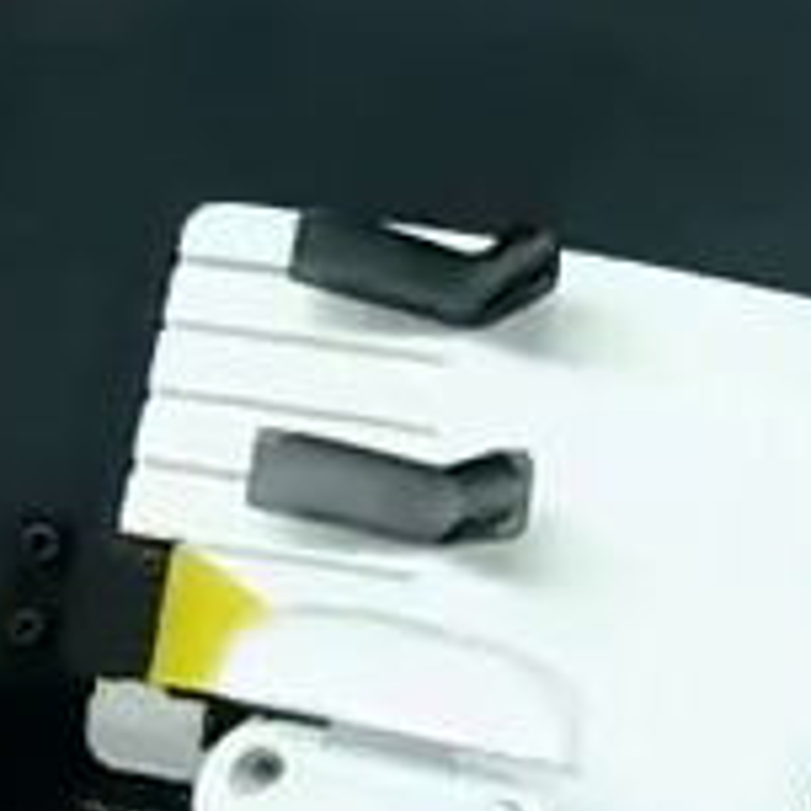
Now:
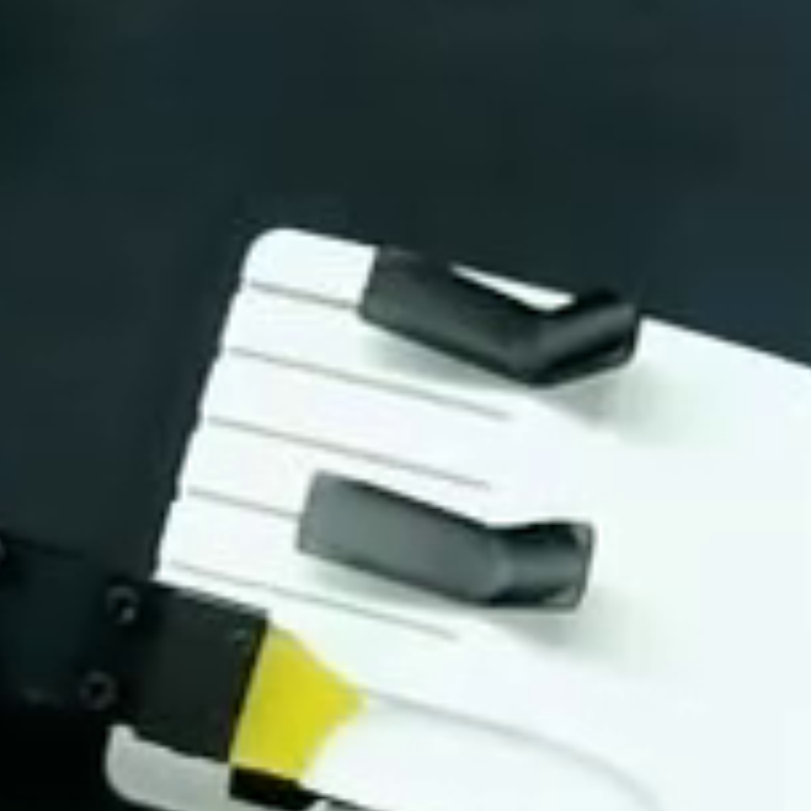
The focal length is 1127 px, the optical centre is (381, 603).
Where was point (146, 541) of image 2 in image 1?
[105, 514]
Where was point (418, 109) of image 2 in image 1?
[337, 76]
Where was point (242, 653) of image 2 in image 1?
[152, 574]
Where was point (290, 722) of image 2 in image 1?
[199, 632]
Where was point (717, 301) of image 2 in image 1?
[650, 233]
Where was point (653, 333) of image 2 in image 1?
[575, 262]
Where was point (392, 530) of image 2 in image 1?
[339, 480]
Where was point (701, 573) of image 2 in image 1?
[650, 495]
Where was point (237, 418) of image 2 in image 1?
[184, 388]
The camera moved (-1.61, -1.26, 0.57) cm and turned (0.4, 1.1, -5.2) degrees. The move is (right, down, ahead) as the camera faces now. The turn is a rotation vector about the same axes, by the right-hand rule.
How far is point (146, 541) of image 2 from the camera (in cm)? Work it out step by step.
Match in image 1: (105, 514)
Lens distortion: small
With the camera's turn undone = (105, 514) rotated by (-0.4, -1.1, 5.2) degrees = (91, 496)
Disparity in x = 91 − 146 = -55 px
Pixels from centre = 91 − 381 = -290 px
Depth = (focal length × move right − pixels from centre × move ahead) ÷ disparity = (1127 × (-1.61) − (-290) × 0.57) ÷ (-55) = (-1814.47 − (-165.3)) ÷ (-55) = -1649.17 ÷ (-55) = 30.0 cm
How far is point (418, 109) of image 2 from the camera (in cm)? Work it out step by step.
Match in image 1: (337, 76)
Lens distortion: too large to triangulate
Depth by eye ≈ 31.4 cm
